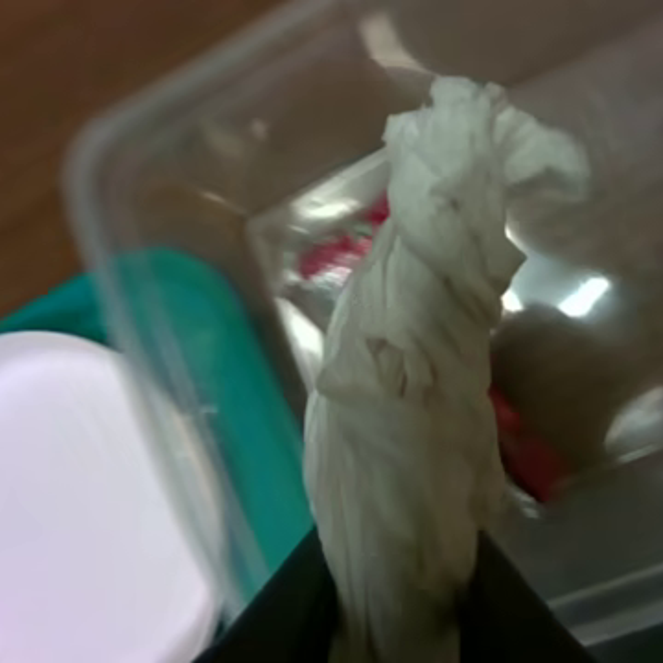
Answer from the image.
Distance from the claw tips to the teal tray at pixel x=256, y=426 is estimated at 0.18 m.
The range from the camera to the white plate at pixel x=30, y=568 is 0.28 m.
Centering the tool tip on the white plate calls for a sideways translation of 0.18 m to the left.
The TCP, moving up or down in the tool frame to center on the white plate, needs to go 0.15 m down.
